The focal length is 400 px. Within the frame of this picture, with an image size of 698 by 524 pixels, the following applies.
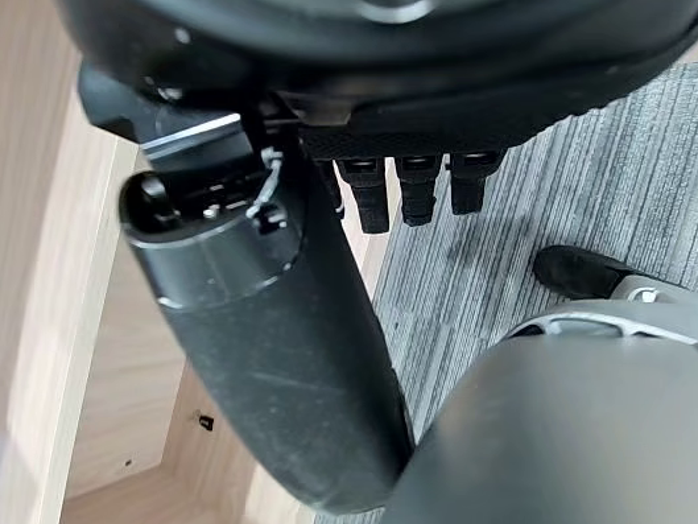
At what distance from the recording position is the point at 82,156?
0.32 m

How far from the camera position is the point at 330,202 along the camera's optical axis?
6.8 cm

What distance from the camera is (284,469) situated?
0.255 ft

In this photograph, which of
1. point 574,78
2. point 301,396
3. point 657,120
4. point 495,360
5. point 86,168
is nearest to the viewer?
point 574,78

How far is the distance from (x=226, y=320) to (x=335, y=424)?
0.03m

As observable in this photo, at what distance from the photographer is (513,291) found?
56.7cm

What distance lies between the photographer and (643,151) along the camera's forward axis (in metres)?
0.49

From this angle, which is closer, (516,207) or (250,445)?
(250,445)

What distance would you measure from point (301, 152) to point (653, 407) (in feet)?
0.23

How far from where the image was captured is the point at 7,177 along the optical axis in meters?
0.39

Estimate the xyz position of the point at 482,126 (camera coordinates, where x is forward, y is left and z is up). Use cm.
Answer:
(6.3, -2.1, 2.2)

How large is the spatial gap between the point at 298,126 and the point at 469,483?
6.8cm

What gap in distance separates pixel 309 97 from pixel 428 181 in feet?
0.31

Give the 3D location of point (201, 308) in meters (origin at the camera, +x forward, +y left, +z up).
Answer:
(0.060, 0.022, -0.007)

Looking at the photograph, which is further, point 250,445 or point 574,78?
point 250,445

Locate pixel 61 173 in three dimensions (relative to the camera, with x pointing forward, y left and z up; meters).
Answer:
(0.337, 0.233, 0.072)

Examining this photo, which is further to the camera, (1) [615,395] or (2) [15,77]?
(2) [15,77]

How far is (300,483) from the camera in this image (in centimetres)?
8.0

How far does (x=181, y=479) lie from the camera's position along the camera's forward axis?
0.72 metres

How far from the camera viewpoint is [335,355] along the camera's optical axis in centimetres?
6.9

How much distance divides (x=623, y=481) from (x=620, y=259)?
0.55m

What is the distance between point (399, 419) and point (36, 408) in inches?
14.93

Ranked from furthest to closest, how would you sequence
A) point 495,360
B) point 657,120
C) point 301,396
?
1. point 657,120
2. point 495,360
3. point 301,396
